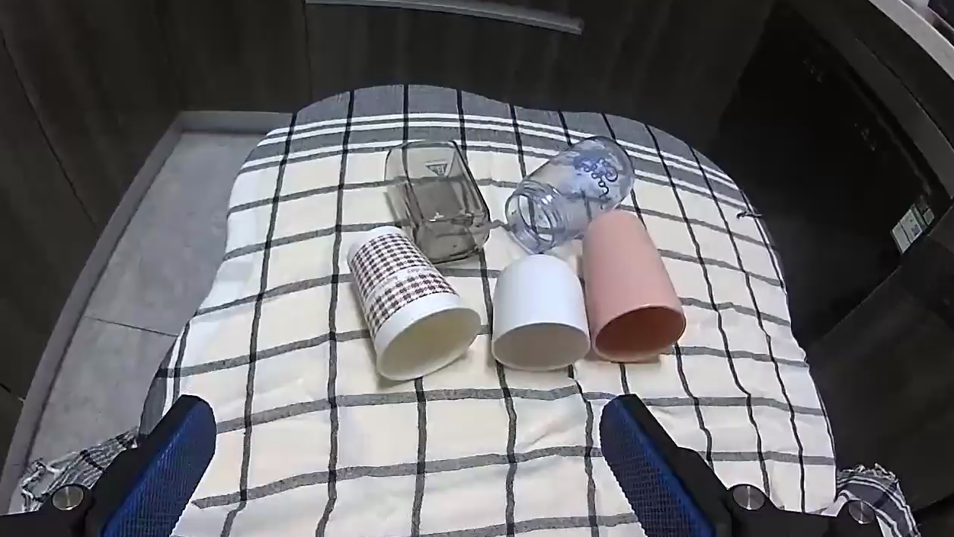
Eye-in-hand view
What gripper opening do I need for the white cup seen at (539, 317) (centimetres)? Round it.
About 6 cm.
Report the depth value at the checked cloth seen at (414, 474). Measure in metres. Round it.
About 0.28 m.
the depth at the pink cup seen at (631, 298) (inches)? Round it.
About 12 in.
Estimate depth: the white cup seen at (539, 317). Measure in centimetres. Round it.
About 29 cm.
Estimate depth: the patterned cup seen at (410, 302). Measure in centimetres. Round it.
About 29 cm.
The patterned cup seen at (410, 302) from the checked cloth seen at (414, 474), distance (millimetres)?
About 112 mm.
